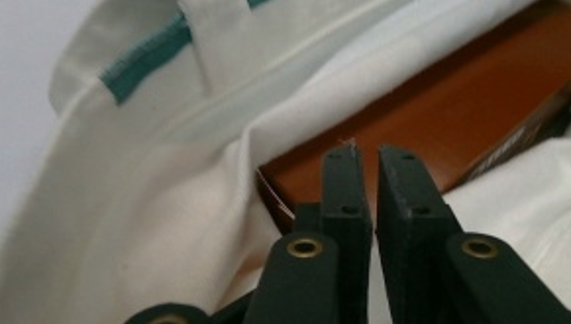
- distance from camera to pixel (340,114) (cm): 16.1
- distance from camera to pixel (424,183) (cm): 8.5
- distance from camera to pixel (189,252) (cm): 15.7
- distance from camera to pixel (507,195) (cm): 15.3
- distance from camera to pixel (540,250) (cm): 15.3
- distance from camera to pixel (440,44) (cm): 17.7
